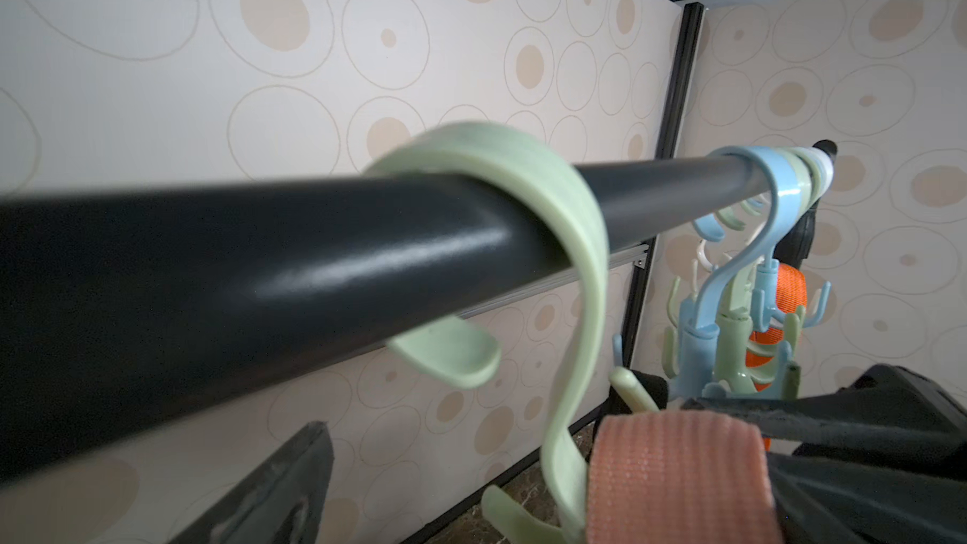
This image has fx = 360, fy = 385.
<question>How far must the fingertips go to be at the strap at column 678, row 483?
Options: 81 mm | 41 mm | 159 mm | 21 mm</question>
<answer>41 mm</answer>
